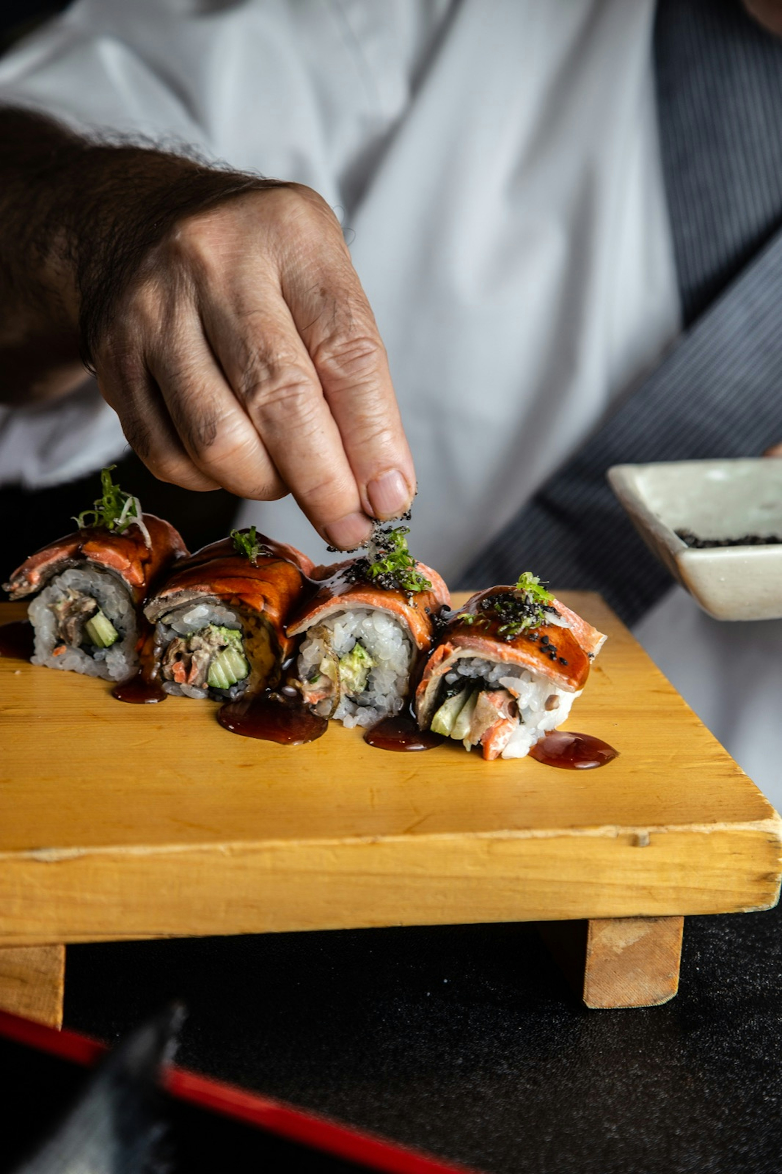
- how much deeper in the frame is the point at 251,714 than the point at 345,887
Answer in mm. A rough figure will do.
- 69 millimeters
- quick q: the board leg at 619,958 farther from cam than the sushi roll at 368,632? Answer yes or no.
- No
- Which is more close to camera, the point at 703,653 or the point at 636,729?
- The point at 636,729
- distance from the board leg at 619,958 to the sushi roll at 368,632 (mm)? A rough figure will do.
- 135 millimeters
